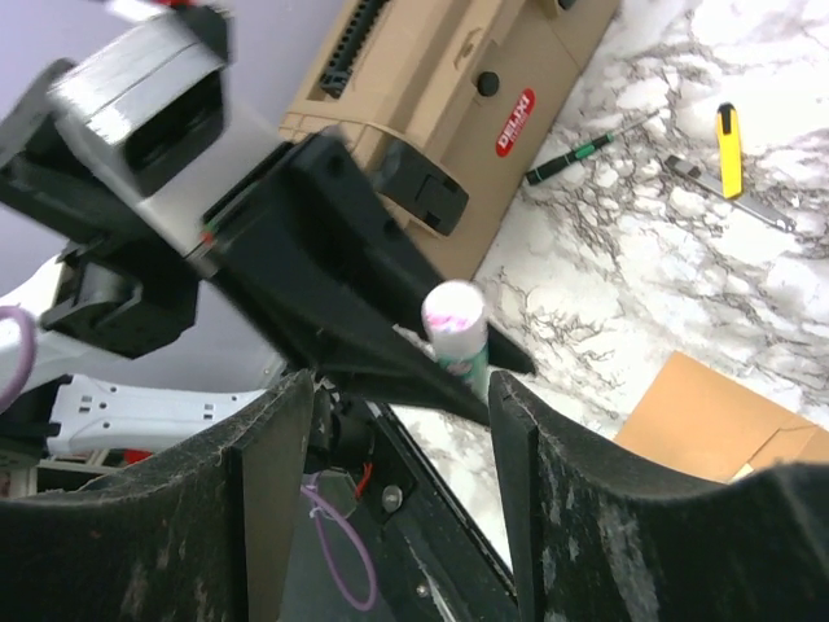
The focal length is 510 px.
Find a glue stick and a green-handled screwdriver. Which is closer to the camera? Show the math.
Glue stick: at (454, 311), depth ≈ 16.7 cm
Green-handled screwdriver: at (557, 165), depth ≈ 57.0 cm
Comparison: 16.7 < 57.0
Closer: glue stick
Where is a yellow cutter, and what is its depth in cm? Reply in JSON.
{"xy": [727, 113], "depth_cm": 45.8}
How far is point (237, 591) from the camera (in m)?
0.09
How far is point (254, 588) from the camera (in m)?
0.10
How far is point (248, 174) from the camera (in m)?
0.19
